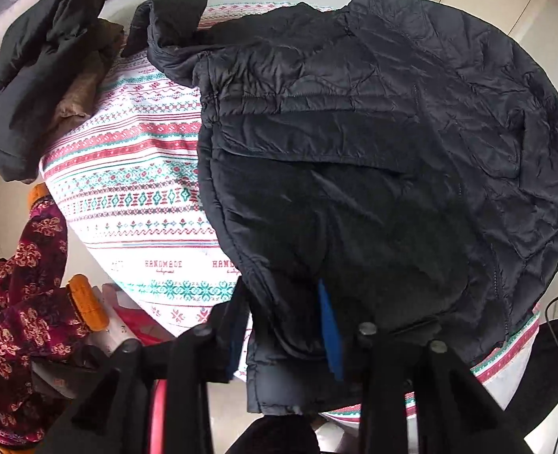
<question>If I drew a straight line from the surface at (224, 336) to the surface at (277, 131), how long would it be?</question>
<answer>14.3 cm</answer>
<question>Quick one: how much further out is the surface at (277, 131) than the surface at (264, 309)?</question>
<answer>5.3 cm</answer>
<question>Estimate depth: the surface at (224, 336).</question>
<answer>7.5 cm</answer>
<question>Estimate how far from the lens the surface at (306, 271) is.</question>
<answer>12.8 cm</answer>
